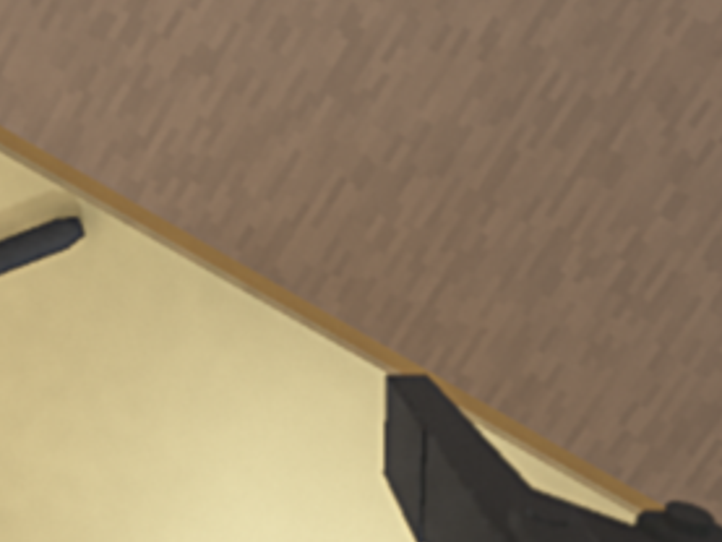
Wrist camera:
How far do you reckon the plug at x=3, y=256 is from pixel x=619, y=491? Measure in millimetres. A rough figure will do. Digits only.
=> 219
What's the distance between pixel x=48, y=269 and pixel x=11, y=87? Measure in millimetres. A rough figure will do. Digits only.
=> 790
Would the plug at x=3, y=256 be more than 120 millimeters from the camera in this shot? Answer yes or no.
=> yes
How far away does pixel x=183, y=16 sit from the point where this was shot? Measure in millimetres. A rough figure will do. Digits only.
=> 905
Camera-wise, pixel x=48, y=269 or pixel x=11, y=87, which is closer?
=> pixel x=48, y=269
I want to know how far pixel x=251, y=14 is from the camera. Measure in millimetres. A rough figure will do. Digits only.
=> 926
How far does pixel x=619, y=491 lie from the point of view of this shot? Measure in millimetres. A rough figure will do. Digits only.
=> 292
Tell me the distance between the camera and pixel x=504, y=204. Measure in millimetres. A rough figure will do. Digits only.
=> 1083
